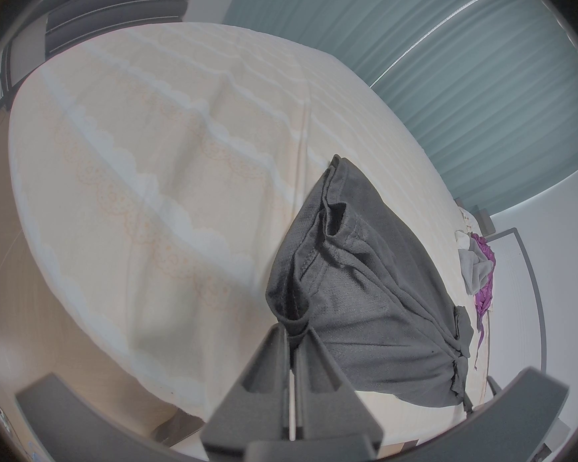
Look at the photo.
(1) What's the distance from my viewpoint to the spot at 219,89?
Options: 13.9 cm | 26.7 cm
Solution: 13.9 cm
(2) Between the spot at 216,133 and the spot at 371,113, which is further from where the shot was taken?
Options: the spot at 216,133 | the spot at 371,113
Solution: the spot at 371,113
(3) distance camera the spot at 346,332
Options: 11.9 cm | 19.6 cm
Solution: 11.9 cm
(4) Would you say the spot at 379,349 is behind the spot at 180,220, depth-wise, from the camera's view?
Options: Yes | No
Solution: Yes
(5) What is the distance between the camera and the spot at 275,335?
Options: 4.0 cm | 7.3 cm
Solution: 7.3 cm
